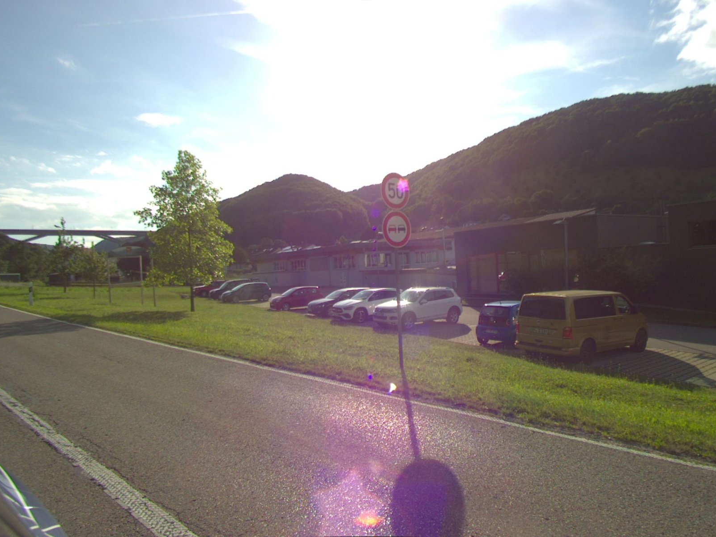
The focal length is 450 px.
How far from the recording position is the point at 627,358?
12810mm

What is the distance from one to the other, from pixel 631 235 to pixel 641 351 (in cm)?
1604

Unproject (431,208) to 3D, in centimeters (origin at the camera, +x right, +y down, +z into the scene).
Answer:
(121, -95, 725)

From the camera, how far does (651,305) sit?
22.6 meters

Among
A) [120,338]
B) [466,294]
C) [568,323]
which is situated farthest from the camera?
[466,294]

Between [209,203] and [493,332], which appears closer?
[493,332]

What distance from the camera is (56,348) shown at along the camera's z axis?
8.97 meters

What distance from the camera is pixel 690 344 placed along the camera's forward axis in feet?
47.9

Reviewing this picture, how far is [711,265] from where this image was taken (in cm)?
2030

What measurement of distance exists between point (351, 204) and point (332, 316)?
1615cm

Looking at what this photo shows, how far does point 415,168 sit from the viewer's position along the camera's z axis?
6977 mm

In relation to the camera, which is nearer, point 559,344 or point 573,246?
point 559,344

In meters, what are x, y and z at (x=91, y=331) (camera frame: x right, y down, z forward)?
(-6.85, 1.57, 11.67)

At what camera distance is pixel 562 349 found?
39.2ft

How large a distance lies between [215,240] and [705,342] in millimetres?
20989

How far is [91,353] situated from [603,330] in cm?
1243

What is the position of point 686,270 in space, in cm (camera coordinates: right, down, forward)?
(1584, 9, 2116)

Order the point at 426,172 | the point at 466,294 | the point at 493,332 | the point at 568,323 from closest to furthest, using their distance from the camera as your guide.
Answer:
the point at 426,172 < the point at 568,323 < the point at 493,332 < the point at 466,294

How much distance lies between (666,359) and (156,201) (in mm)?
21244

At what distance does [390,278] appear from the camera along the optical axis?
4580 cm

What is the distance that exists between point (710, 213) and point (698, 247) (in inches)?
63.3

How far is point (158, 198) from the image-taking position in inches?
848

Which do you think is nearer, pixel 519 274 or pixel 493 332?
pixel 493 332
